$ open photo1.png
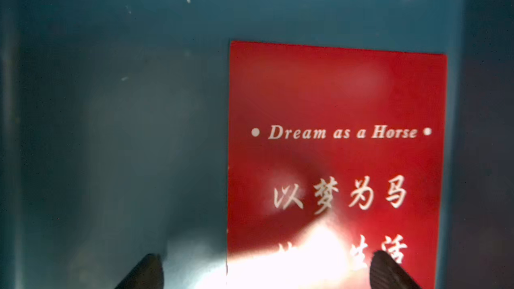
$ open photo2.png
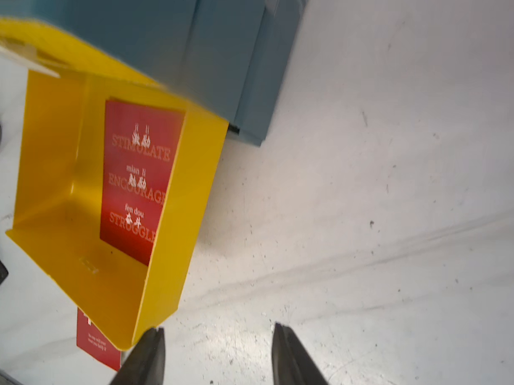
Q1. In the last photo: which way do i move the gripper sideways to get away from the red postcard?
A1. right

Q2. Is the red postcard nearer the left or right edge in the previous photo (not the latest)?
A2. right

